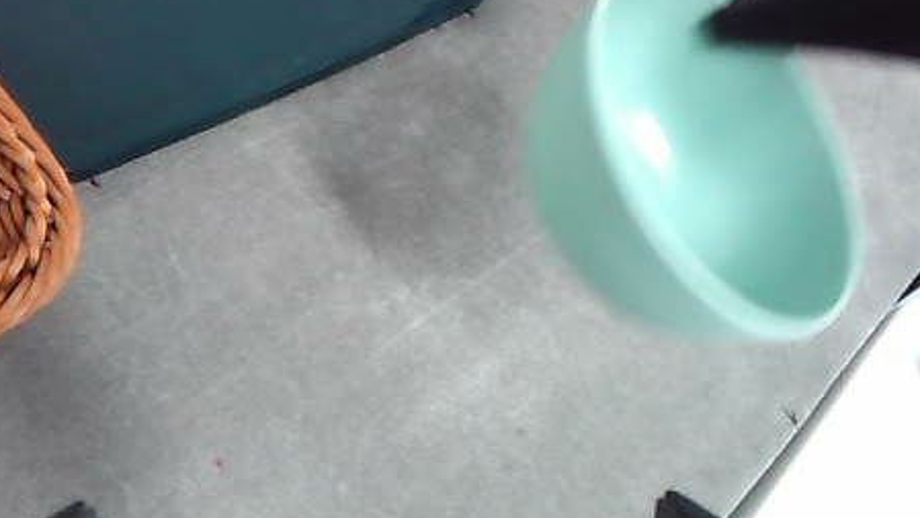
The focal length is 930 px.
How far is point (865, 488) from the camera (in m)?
0.446
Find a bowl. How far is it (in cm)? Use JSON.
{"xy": [689, 181], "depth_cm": 33.0}
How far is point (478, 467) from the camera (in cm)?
35.7
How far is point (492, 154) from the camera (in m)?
0.426
